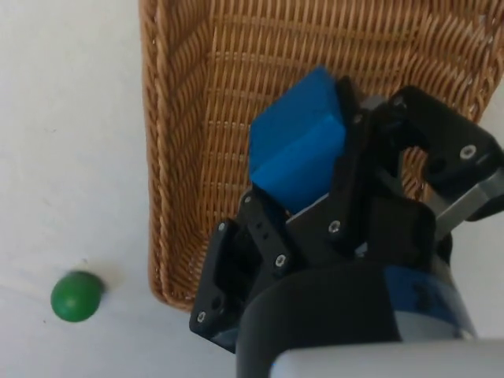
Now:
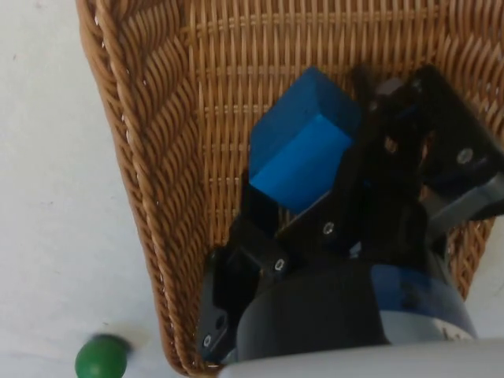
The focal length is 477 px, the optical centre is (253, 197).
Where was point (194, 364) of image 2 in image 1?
[173, 294]
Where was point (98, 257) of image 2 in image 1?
[90, 191]
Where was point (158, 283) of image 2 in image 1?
[156, 206]
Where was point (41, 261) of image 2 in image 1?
[33, 189]
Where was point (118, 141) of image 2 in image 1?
[146, 63]
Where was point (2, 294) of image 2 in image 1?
out of view
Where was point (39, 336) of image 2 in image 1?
[16, 268]
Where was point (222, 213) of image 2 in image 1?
[216, 155]
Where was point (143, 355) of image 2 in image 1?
[116, 296]
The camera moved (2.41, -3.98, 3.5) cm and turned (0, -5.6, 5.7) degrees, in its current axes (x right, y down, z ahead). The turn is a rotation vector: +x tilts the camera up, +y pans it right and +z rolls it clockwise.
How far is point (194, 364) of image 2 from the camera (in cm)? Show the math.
In image 1: (173, 294)
Lens distortion: small
Without the rotation = (173, 294) rotated by (0, 5.6, -5.7) degrees = (230, 298)
Disparity in y = 298 - 364 = -66 px
Pixels from centre = 298 - 197 = 101 px
Depth = (focal length · move down - pixels from centre · move ahead) / disparity = (477 · (-3.98) - 101 · 3.5) / (-66) = (-1898.46 - 353.5) / (-66) = -2251.96 / (-66) = 34.1 cm
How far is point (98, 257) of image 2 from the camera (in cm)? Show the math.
In image 1: (90, 191)
Lens distortion: small
Without the rotation = (90, 191) rotated by (0, 5.6, -5.7) degrees = (141, 205)
Disparity in y = 205 - 257 = -52 px
Pixels from centre = 205 - 197 = 8 px
Depth = (focal length · move down - pixels from centre · move ahead) / disparity = (477 · (-3.98) - 8 · 3.5) / (-52) = (-1898.46 - 28) / (-52) = -1926.46 / (-52) = 37.0 cm
